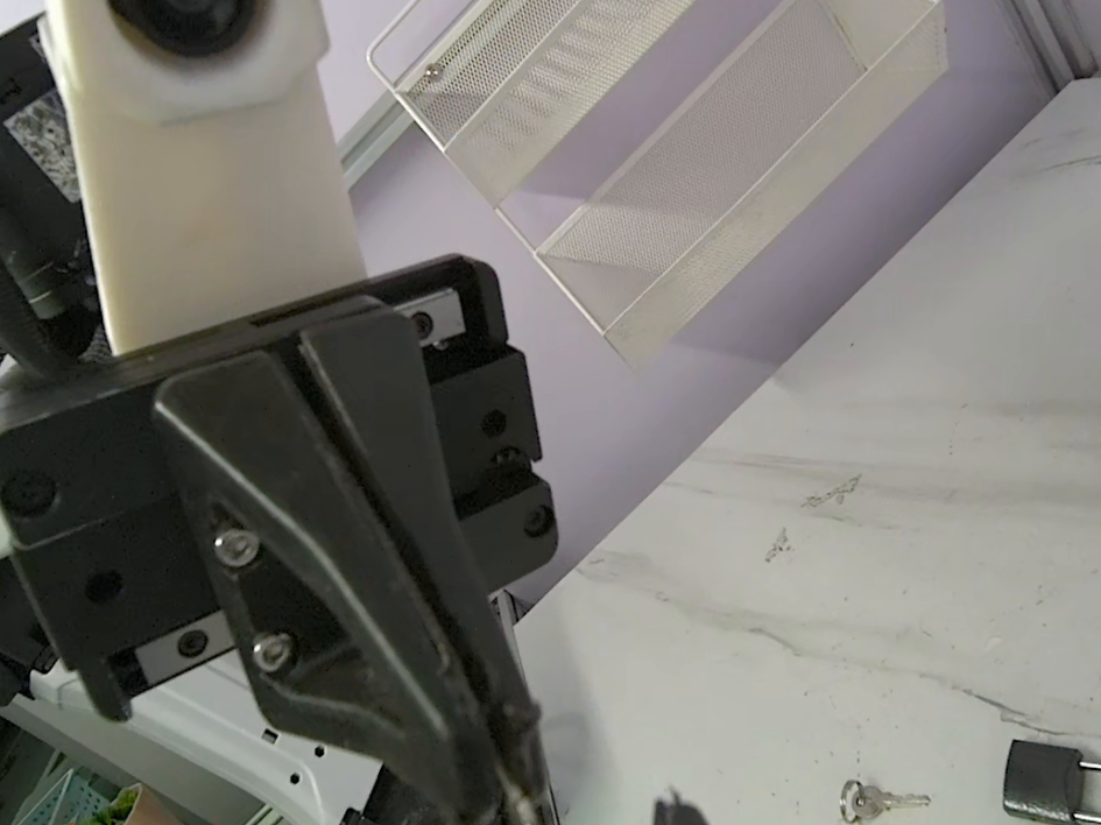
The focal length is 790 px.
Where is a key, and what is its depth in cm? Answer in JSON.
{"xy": [868, 802], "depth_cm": 41.3}
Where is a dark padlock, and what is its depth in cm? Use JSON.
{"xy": [1046, 767], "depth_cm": 35.5}
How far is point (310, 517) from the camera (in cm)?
10.9
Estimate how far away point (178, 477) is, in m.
0.129
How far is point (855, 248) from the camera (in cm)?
76.0
